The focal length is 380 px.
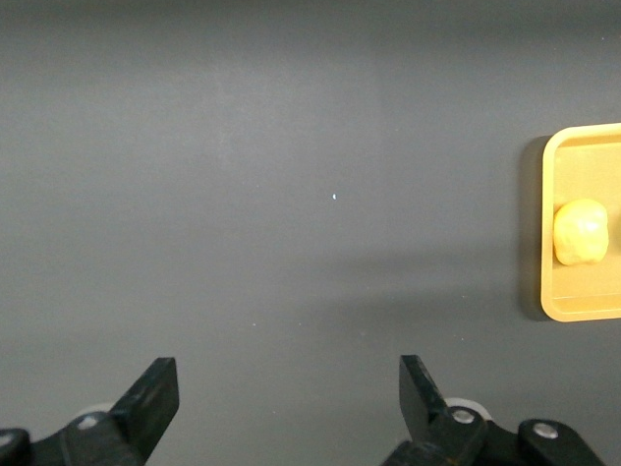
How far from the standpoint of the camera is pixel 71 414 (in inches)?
23.11

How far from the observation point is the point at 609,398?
567mm

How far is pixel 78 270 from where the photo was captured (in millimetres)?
551

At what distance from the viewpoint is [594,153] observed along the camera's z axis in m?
0.51

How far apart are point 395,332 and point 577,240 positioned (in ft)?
0.88

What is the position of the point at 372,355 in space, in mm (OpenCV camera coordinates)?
(93, 182, 563)

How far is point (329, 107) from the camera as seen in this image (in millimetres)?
510

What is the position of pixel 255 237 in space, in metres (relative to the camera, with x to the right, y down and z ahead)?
(-0.077, 0.006, 0.539)

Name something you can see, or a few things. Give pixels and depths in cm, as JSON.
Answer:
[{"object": "potato", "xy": [582, 230], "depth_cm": 48.3}]

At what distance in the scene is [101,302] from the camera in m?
0.56

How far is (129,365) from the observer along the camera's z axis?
57.3 centimetres

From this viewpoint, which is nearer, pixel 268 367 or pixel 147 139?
pixel 147 139

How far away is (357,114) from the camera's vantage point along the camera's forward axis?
51.1 cm

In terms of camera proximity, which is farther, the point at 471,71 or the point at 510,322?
the point at 510,322

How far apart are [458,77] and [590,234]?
0.27 metres

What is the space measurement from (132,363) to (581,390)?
0.68 m

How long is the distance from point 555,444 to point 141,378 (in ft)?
0.41
